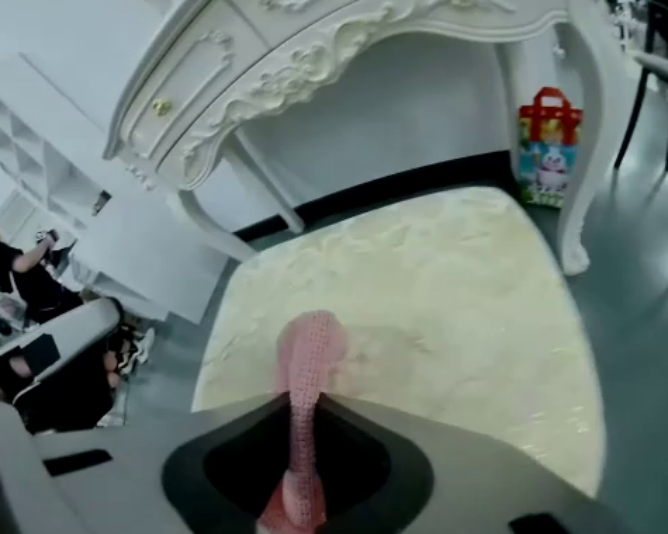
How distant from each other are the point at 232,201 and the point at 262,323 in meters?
1.047

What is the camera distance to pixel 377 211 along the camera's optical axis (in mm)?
206

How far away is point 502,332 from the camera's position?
0.099 meters

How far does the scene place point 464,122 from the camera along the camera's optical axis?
59.0cm

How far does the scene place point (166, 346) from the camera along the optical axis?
1.097 meters

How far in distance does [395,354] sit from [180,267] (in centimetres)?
122.7

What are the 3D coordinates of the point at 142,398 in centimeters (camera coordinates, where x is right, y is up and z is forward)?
(-130.2, -88.1, 94.2)

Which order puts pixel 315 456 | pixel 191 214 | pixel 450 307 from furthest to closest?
pixel 191 214, pixel 450 307, pixel 315 456

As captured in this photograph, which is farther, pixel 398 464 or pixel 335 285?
pixel 335 285

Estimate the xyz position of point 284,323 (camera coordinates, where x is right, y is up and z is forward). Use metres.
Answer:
(-0.041, -0.048, 0.171)

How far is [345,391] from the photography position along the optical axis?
0.385 feet

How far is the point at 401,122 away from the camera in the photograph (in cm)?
64.2

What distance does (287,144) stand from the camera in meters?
0.757

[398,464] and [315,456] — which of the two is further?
[315,456]

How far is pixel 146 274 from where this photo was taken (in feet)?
2.690

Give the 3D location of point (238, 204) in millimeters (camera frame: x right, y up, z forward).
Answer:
(-497, 341, 1043)

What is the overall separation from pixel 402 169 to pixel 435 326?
80.6 cm

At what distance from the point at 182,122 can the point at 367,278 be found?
426 millimetres

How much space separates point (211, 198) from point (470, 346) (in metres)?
1.250

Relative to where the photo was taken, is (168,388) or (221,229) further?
(168,388)

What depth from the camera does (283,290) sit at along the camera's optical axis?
19.6 cm

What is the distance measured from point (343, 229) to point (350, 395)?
14.9 cm

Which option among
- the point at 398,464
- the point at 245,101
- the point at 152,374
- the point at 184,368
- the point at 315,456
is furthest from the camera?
the point at 152,374
